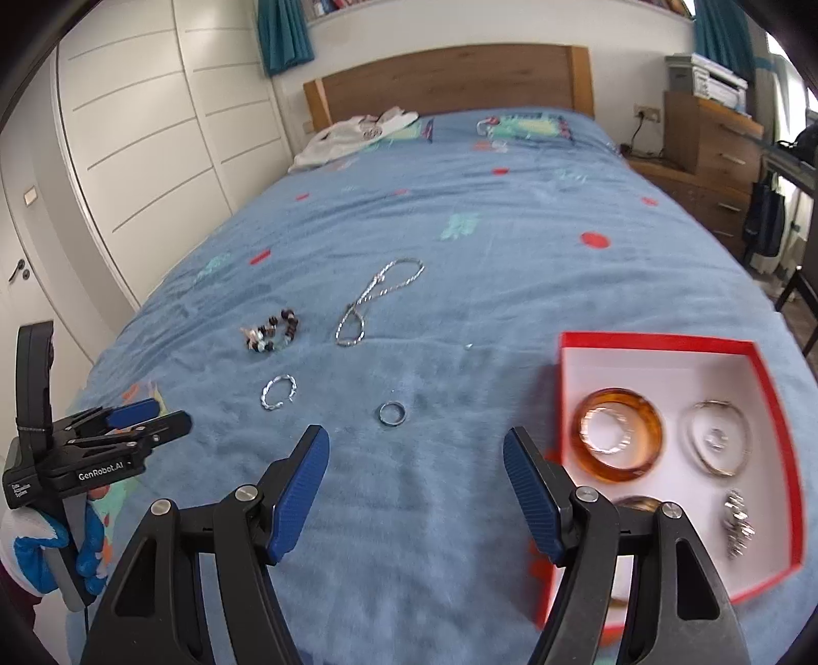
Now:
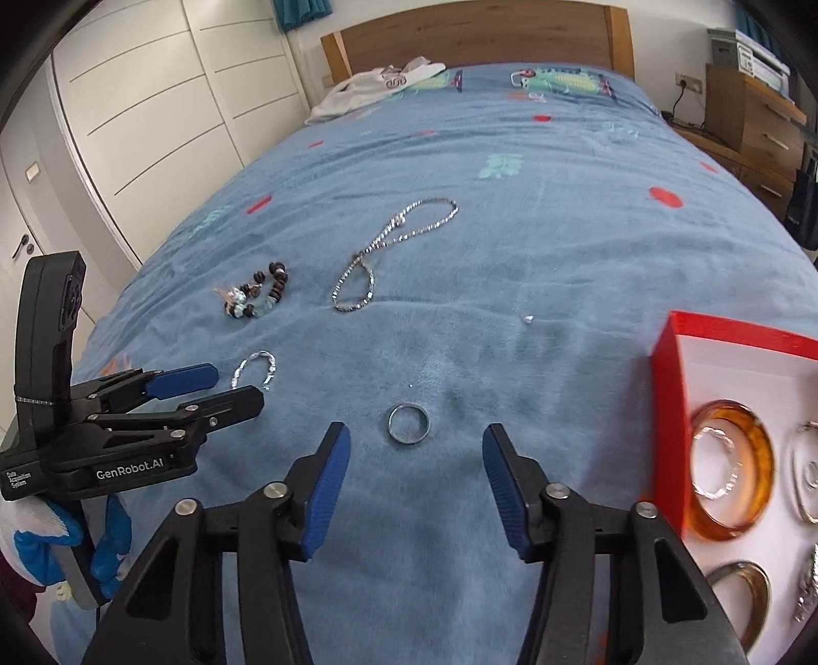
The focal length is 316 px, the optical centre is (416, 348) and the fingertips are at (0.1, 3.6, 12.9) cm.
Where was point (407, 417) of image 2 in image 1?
[392, 410]
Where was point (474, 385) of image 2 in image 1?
[433, 389]
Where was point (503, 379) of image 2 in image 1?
[452, 384]
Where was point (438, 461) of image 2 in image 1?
[411, 433]
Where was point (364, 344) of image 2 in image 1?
[360, 367]
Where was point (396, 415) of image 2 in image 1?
[384, 409]
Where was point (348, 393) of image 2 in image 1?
[352, 398]
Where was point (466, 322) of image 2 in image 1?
[427, 350]
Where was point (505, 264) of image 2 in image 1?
[455, 309]
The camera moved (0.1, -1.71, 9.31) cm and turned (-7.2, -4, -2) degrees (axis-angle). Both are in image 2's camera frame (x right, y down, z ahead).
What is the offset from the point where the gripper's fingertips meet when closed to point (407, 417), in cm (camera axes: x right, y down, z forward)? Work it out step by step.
In image 1: (392, 410)
Lens distortion: small
Corrected for the turn = (392, 410) rotated by (7.2, 4, 2) degrees = (413, 369)
Parallax in y = 369 - 417 = -48 px
Pixels from centre = 369 - 348 = 21 px
Depth = (focal length * move down - pixels from centre * move ahead) / parallax = (316 * (-1.71) - 21 * 9.31) / (-48) = (-540.36 - 195.51) / (-48) = -735.87 / (-48) = 15.3 cm
Right of the camera = (x - centre x) * depth / focal length = (407 - 416) * 15.3 / 316 = -0.4 cm
Down from the camera = (y - centre y) * depth / focal length = (417 - 348) * 15.3 / 316 = 3.3 cm
Offset = (right, down, depth) - fingertips = (-0.4, 3.3, 15.3) - (0.1, 3.6, 12.9) = (-0.5, -0.3, 2.4) cm
Would the fingertips close on that exact spot? no
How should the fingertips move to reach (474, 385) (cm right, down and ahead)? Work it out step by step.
In image 1: (433, 389)
Lens distortion: small
Corrected for the turn = (433, 389) rotated by (7.2, 4, 2) degrees = (454, 350)
Parallax in y = 350 - 385 = -35 px
Pixels from centre = 350 - 348 = 2 px
Depth = (focal length * move down - pixels from centre * move ahead) / parallax = (316 * (-1.71) - 2 * 9.31) / (-35) = (-540.36 - 18.62) / (-35) = -558.98 / (-35) = 16.0 cm
Right of the camera = (x - centre x) * depth / focal length = (474 - 416) * 16.0 / 316 = 2.9 cm
Down from the camera = (y - centre y) * depth / focal length = (385 - 348) * 16.0 / 316 = 1.9 cm
Offset = (right, down, depth) - fingertips = (2.9, 1.9, 16.0) - (0.1, 3.6, 12.9) = (2.8, -1.7, 3.1) cm
Would the fingertips close on that exact spot? no
